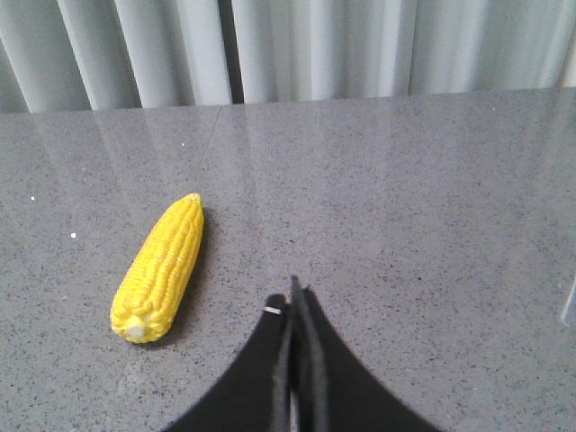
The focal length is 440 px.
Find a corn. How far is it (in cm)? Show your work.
Position in the image: (150, 292)
Edges: (135, 256), (189, 277)
Apparent size = sqrt((189 - 135)**2 + (277 - 256)**2) = 58 px
Real size ~ 4.7 cm
Depth = focal length * real size / apparent size = 440 * 4.7 / 58 = 35.7 cm
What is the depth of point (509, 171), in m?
0.524
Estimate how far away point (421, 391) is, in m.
0.308
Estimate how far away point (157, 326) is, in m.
0.331
